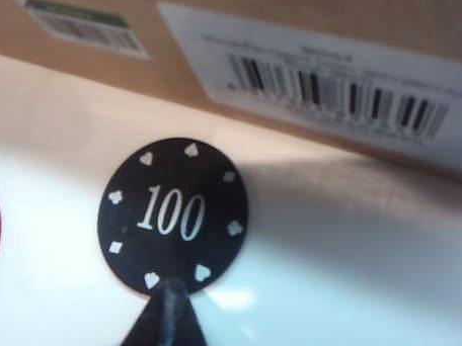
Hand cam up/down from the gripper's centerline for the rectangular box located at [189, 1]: up
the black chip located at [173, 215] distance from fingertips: 2.1 cm
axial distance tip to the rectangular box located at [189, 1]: 0.9 cm
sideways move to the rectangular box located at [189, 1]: right by 0.5 cm
